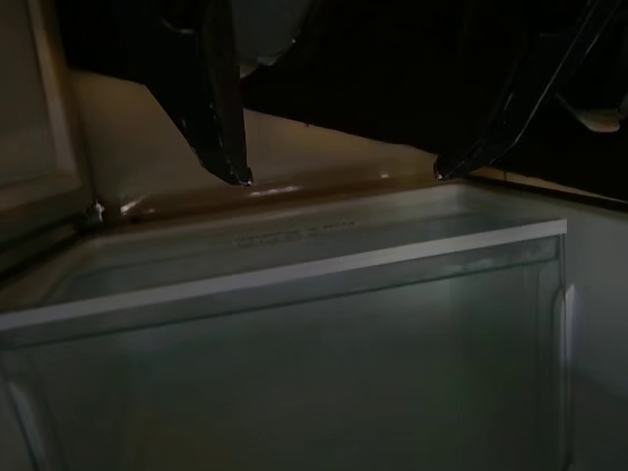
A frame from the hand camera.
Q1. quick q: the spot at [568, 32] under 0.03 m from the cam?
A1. No

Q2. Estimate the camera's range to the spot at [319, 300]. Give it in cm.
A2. ~36.0 cm

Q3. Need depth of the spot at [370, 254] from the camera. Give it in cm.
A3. ~34.6 cm

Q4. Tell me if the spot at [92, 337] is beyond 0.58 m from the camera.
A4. No

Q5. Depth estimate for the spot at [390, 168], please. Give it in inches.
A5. ~24.9 in

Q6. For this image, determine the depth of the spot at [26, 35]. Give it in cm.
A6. ~44.2 cm

